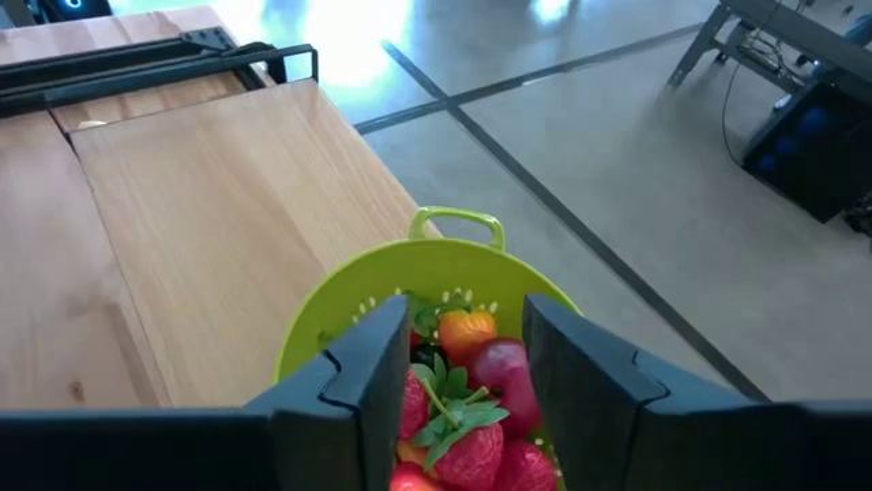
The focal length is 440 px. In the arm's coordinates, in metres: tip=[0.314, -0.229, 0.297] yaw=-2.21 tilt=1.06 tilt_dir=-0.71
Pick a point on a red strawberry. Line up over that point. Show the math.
Red strawberry: pixel (468, 465)
Spot straight below the gripper: (423, 436)
Error right in the image ≈ 0.017 m
Error up in the image ≈ -0.012 m
Image right, in the arm's axes = (cos(yaw), sin(yaw)) = (cos(-2.21), sin(-2.21)) = (-0.597, -0.803)
Image up, in the arm's axes = (-sin(yaw), cos(yaw)) = (0.803, -0.597)
Move = error right × image right + error up × image up = 0.017 × (-0.597, -0.803) + (-0.012) × (0.803, -0.597) = (-0.020, -0.006) m
New position = tip + move = (0.314, -0.229) + (-0.020, -0.006) = (0.294, -0.235) m
Length of the move = √((-0.020)² + (-0.006)²) = 0.021 m
Already lined up (within 0.02 m)? 0.021 ≥ 0.02, so no
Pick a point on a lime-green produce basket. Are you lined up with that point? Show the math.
Lime-green produce basket: pixel (428, 266)
Spot straight below the gripper: (423, 436)
Error right in the image ≈ 0.002 m
Error up in the image ≈ 0.090 m
Image right, in the arm's axes = (cos(yaw), sin(yaw)) = (cos(-2.21), sin(-2.21)) = (-0.597, -0.803)
Image up, in the arm's axes = (-sin(yaw), cos(yaw)) = (0.803, -0.597)
Move = error right × image right + error up × image up = 0.002 × (-0.597, -0.803) + 0.090 × (0.803, -0.597) = (0.071, -0.055) m
New position = tip + move = (0.314, -0.229) + (0.071, -0.055) = (0.385, -0.284) m
Length of the move = √(0.071² + (-0.055)²) = 0.090 m
Lined up (within 0.02 m)? 0.090 ≥ 0.02, so no
